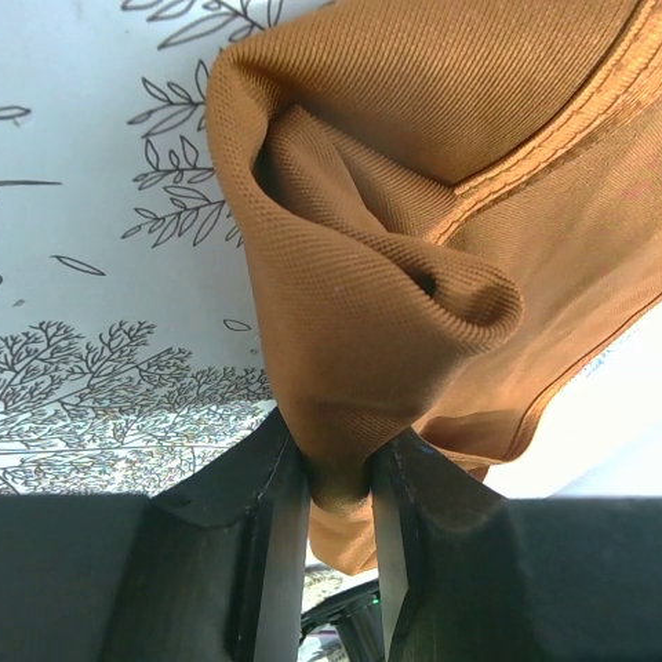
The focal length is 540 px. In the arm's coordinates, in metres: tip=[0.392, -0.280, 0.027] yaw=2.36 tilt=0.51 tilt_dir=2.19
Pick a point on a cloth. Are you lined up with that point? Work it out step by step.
Cloth: at (468, 186)
Where the gripper would land: (326, 379)
Gap right in the picture ≈ 0.031 m
Gap up in the picture ≈ 0.059 m
Picture right, in the arm's axes = (cos(yaw), sin(yaw)) = (cos(2.36), sin(2.36)) = (-0.710, 0.704)
Picture up, in the arm's axes = (-sin(yaw), cos(yaw)) = (-0.704, -0.710)
Move = gap right · picture right + gap up · picture up = 0.031 · (-0.710, 0.704) + 0.059 · (-0.704, -0.710) = (-0.064, -0.020) m
New position = tip + move = (0.392, -0.280) + (-0.064, -0.020) = (0.328, -0.300) m
Distance to move = √((-0.064)² + (-0.020)²) = 0.067 m
Lined up (within 0.02 m)? 0.067 ≥ 0.02, so no
